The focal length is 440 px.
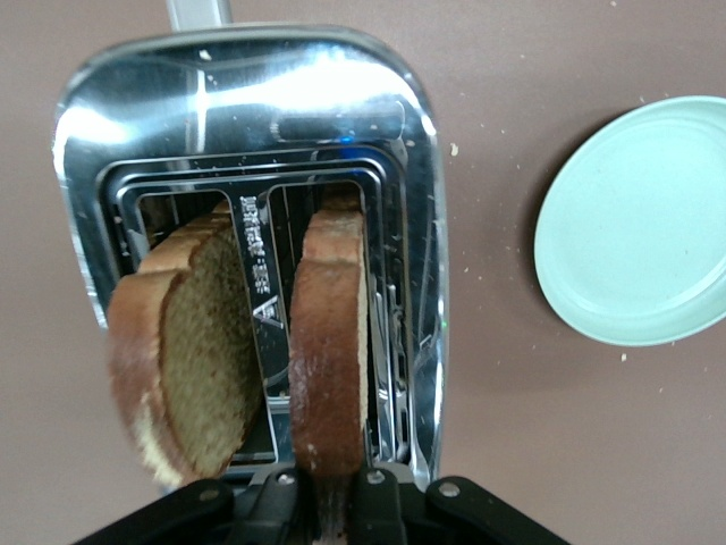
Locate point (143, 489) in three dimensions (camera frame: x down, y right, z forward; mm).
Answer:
(226, -238, 464)

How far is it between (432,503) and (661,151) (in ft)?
1.124

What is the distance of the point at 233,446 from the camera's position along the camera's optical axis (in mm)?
205

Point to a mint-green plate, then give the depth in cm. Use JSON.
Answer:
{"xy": [641, 220], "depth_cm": 35.5}

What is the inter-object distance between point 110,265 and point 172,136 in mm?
60

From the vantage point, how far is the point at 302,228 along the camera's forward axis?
18.0 centimetres

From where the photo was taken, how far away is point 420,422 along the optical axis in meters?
0.213

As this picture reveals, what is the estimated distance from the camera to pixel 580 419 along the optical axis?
437mm

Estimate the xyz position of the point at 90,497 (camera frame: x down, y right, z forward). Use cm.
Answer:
(23.6, -29.6, 46.7)

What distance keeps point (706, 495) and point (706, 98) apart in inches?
16.58

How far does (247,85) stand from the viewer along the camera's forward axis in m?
0.152

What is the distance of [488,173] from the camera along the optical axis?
346mm

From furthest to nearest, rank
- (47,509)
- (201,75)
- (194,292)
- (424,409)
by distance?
(47,509) → (424,409) → (194,292) → (201,75)

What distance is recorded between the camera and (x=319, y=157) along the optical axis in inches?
6.38

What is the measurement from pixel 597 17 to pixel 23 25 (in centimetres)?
40.3

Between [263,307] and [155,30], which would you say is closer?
[263,307]

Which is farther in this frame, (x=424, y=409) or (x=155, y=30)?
(x=155, y=30)

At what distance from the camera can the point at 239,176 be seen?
0.164 m
